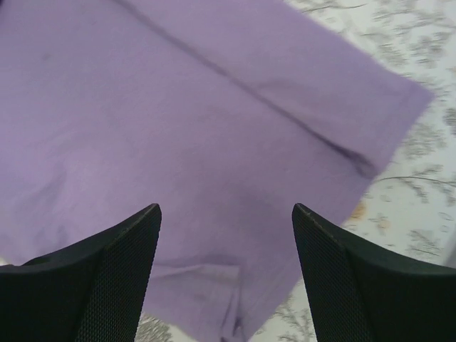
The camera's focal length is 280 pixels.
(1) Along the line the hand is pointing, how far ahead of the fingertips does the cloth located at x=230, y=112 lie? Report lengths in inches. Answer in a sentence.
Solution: Along the tool axis, the cloth located at x=230, y=112 sits beyond the tool tip by 5.2 inches.
